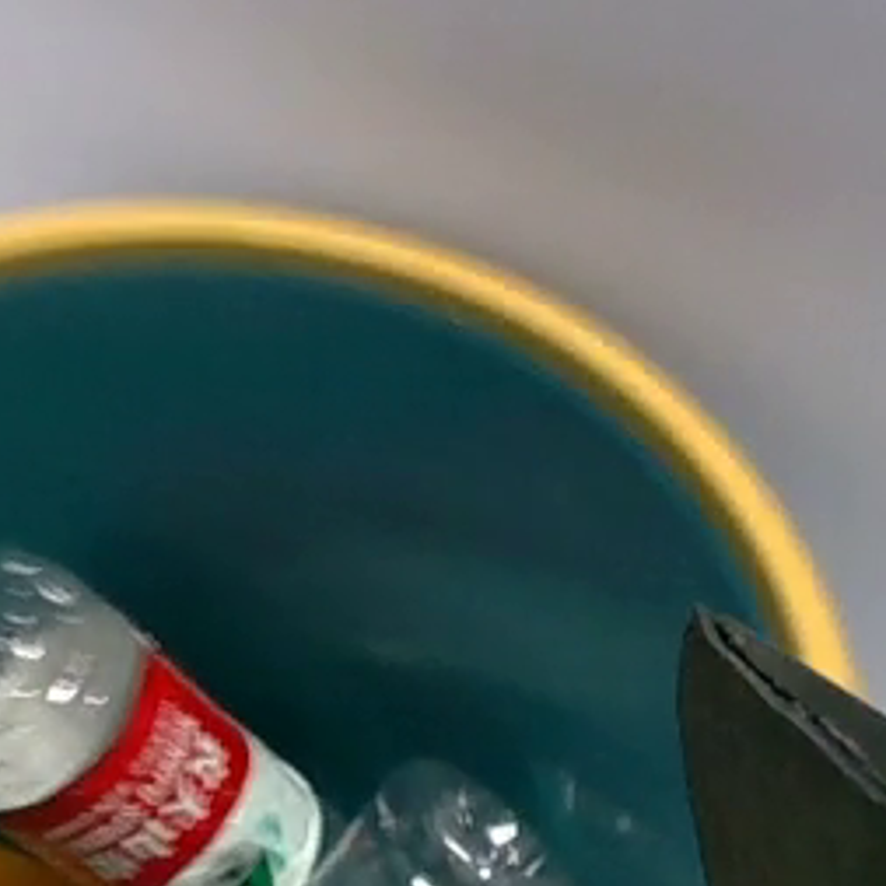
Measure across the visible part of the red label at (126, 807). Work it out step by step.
Physical span ~ 5.3 cm
Edge pixels: (75, 863), (217, 708)
Span in the image = sqrt((217 - 75)**2 + (863 - 708)**2) = 210 px
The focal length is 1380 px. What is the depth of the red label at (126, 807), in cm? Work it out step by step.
Distance = focal length * physical span / span in the image = 1380 * 5.3 / 210 = 34.8 cm
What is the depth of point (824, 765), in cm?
10.2
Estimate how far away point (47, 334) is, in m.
0.322
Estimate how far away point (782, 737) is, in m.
0.112
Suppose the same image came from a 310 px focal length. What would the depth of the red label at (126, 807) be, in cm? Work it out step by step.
Distance = focal length * physical span / span in the image = 310 * 5.3 / 210 = 7.8 cm
